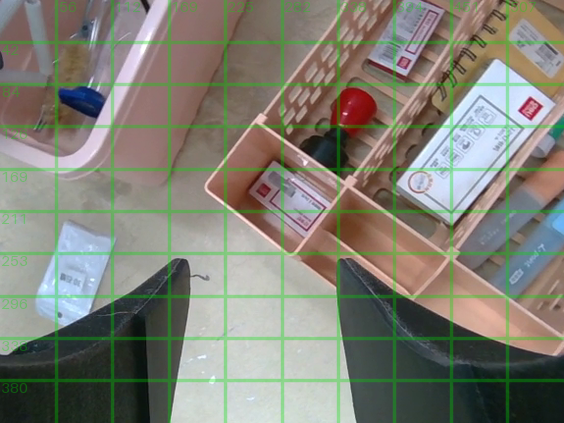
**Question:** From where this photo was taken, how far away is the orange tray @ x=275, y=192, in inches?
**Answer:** 14.6 inches

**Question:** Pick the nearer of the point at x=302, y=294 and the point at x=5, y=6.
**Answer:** the point at x=5, y=6

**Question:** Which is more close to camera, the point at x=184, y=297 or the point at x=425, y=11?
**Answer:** the point at x=184, y=297

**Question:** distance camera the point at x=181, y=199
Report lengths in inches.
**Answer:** 15.9 inches

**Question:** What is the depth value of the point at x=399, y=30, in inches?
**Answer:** 14.8 inches

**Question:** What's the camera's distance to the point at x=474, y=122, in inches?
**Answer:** 12.3 inches

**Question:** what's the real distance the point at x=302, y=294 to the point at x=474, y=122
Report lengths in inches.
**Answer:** 7.5 inches

